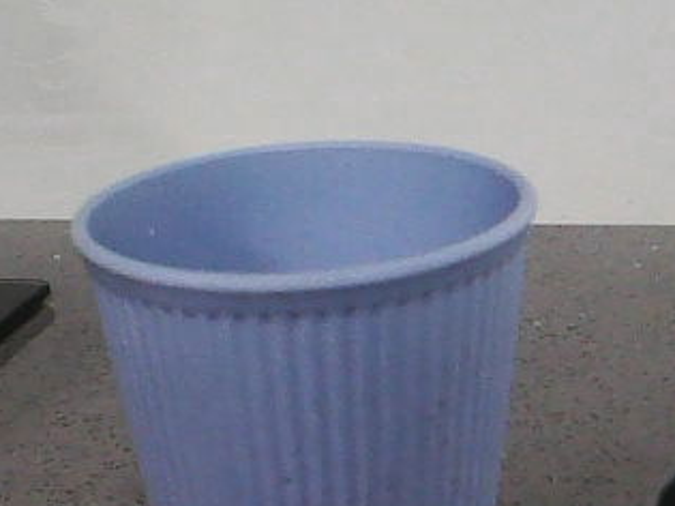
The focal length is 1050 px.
Find the depth of pixel x=170, y=367. A rough figure will do. Write numbers in words.
Seven inches
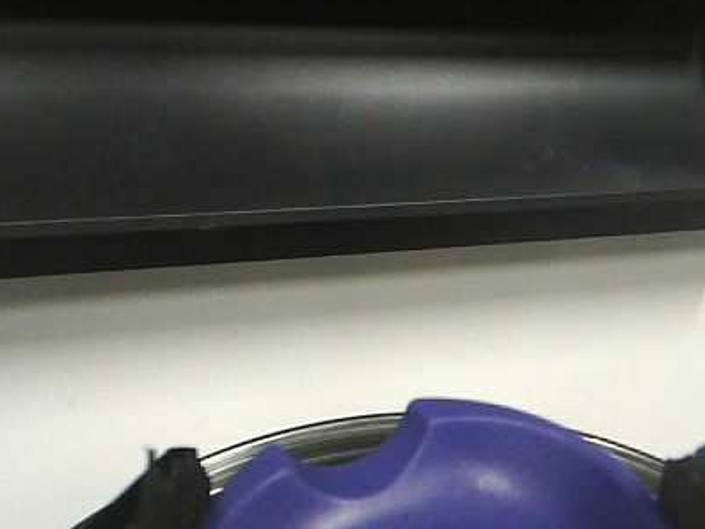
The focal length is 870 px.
Find the depth of pixel x=238, y=339. A rough figure will do. Write numbers in words.
Eighteen inches
